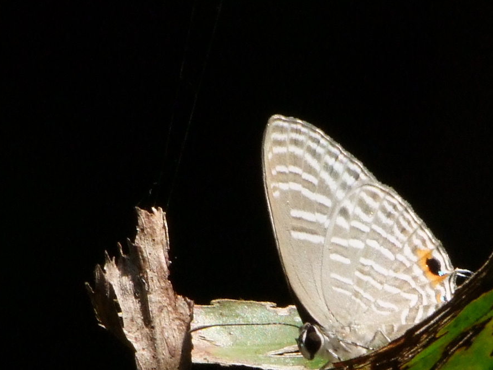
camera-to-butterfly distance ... 0.075 m
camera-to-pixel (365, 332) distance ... 0.075 m
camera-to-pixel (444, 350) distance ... 0.036 m
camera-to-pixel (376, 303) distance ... 0.076 m
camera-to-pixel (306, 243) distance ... 0.072 m
